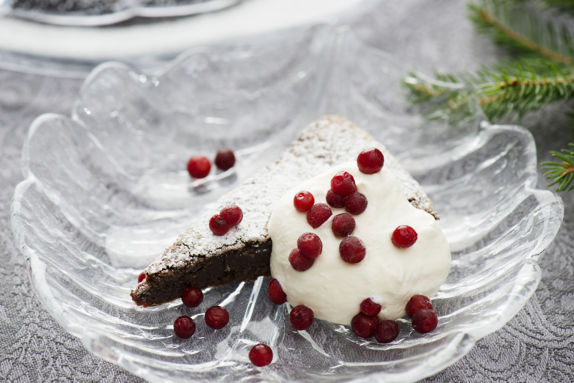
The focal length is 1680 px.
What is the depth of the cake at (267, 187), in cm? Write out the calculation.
Endpoints: (130, 294), (427, 196)
True size ≈ 11.8 cm
Size in pixels = sqrt((427 - 130)^2 + (294 - 196)^2) = 313 px
Distance = focal length * true size / size in pixels = 1680 * 11.8 / 313 = 63.3 cm
